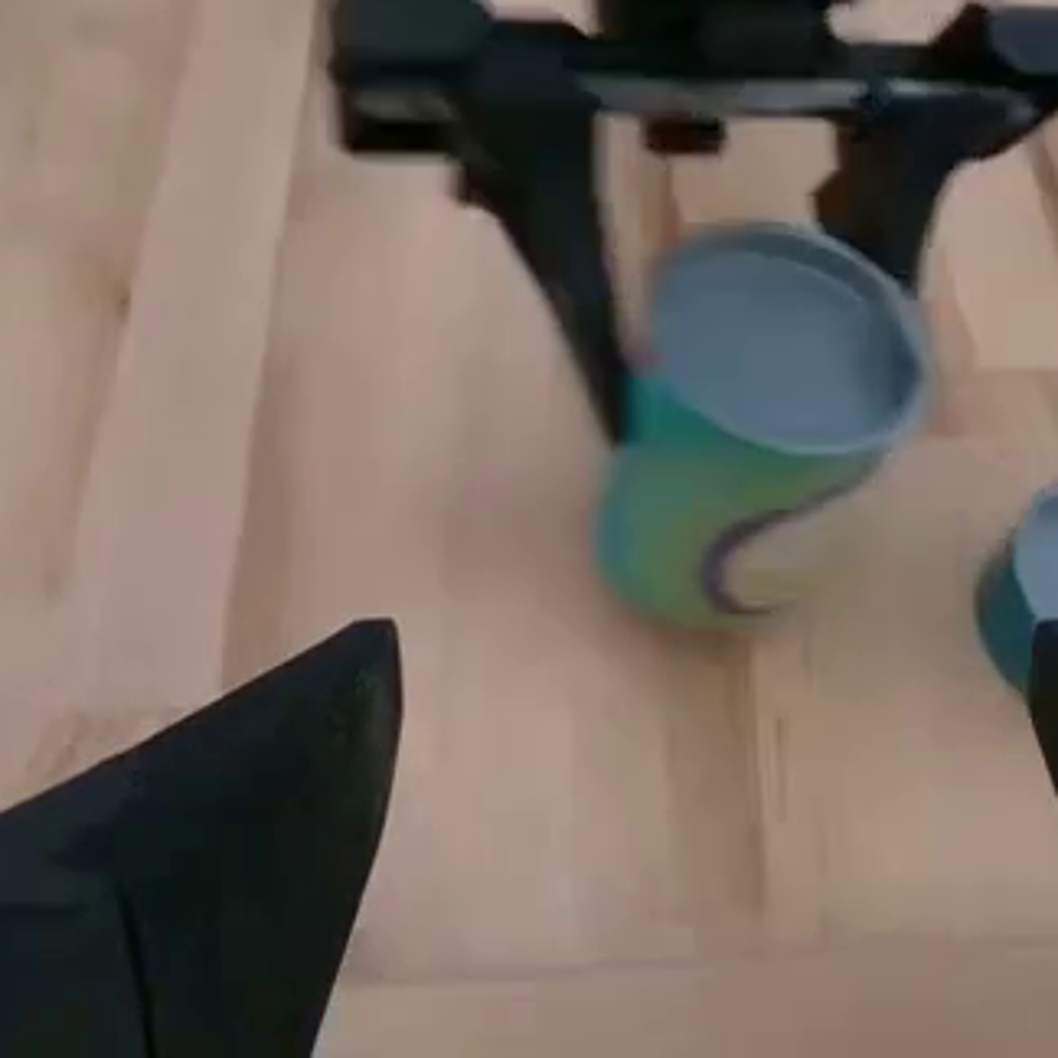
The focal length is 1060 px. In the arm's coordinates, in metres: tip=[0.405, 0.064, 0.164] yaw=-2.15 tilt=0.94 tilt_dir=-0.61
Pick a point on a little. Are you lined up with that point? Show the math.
Little: at (706, 573)
Where the gripper would land if it went straight down: (640, 948)
Gap right in the picture ~ 0.014 m
Gap up in the picture ~ 0.081 m
Picture right, in the arm's axes = (cos(yaw), sin(yaw)) = (cos(-2.15), sin(-2.15)) = (-0.547, -0.837)
Picture up, in the arm's axes = (-sin(yaw), cos(yaw)) = (0.837, -0.547)
Move = gap right * picture right + gap up * picture up = 0.014 * (-0.547, -0.837) + 0.081 * (0.837, -0.547) = (0.060, -0.056) m
Goal = tip + move = (0.405, 0.064) + (0.060, -0.056) = (0.465, 0.008) m
Distance to move = sqrt(0.060**2 + (-0.056)**2) = 0.082 m
Lined up (within 0.02 m)? 0.082 >= 0.02, so no
